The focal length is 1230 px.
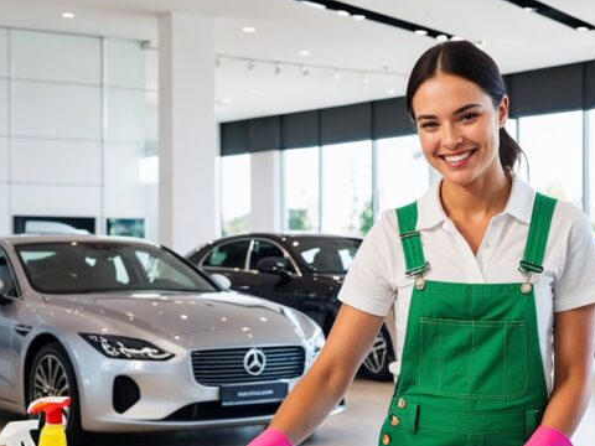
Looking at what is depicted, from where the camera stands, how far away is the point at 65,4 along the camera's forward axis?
13980 mm

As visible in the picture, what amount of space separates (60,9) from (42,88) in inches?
69.1

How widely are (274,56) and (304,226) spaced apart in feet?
25.7

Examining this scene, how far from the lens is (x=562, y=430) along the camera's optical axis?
2.14 metres

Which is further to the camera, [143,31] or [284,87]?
[284,87]

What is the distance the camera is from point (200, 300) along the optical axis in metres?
7.16

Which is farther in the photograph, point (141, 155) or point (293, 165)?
point (293, 165)

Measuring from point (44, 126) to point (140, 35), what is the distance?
1670 millimetres

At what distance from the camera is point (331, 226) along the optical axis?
24694 millimetres

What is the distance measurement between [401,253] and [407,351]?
0.19 meters

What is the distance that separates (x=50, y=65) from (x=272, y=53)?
11.0 ft

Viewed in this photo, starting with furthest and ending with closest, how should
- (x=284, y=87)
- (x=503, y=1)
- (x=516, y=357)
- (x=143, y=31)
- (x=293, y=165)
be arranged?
(x=293, y=165) → (x=284, y=87) → (x=143, y=31) → (x=503, y=1) → (x=516, y=357)

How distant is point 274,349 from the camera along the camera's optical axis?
22.1ft

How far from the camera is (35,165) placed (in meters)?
15.6

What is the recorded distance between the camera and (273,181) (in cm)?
2564

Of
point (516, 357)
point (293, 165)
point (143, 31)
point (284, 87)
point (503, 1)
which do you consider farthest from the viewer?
point (293, 165)

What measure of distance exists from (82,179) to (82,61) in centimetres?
149

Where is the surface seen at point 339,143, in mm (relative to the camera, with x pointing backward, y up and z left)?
(-23948, 1549, -810)

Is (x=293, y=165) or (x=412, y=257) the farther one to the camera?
(x=293, y=165)

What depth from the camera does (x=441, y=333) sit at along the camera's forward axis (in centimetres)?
225

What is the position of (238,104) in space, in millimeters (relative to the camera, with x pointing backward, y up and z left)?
(-23884, 2262, 1110)

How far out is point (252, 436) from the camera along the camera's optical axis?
7.27 m

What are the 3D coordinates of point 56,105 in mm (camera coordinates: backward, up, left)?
(-15790, 1452, 2979)
